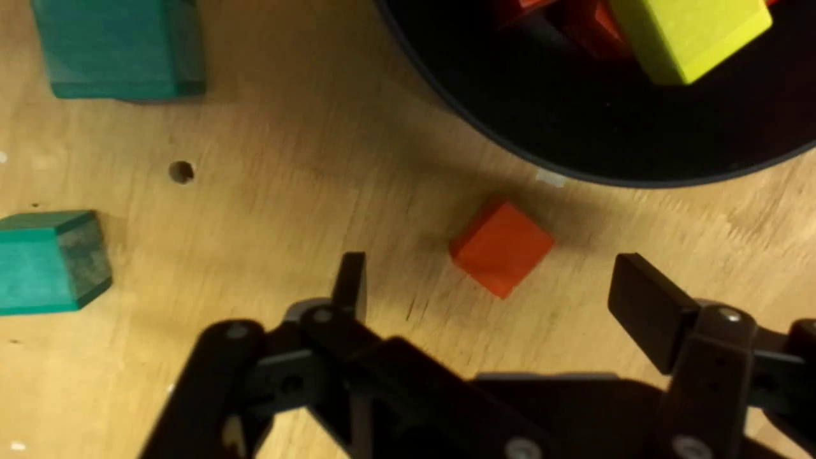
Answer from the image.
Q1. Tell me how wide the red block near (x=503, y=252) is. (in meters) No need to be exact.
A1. 0.03 m wide.

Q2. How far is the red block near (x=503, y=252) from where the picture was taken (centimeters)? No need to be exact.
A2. It's 18 cm away.

